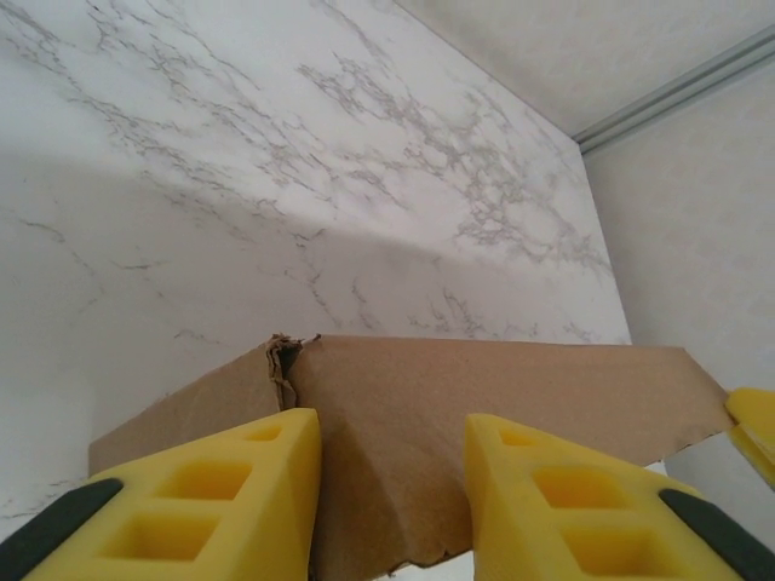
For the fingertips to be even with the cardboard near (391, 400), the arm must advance 0.4 inches.
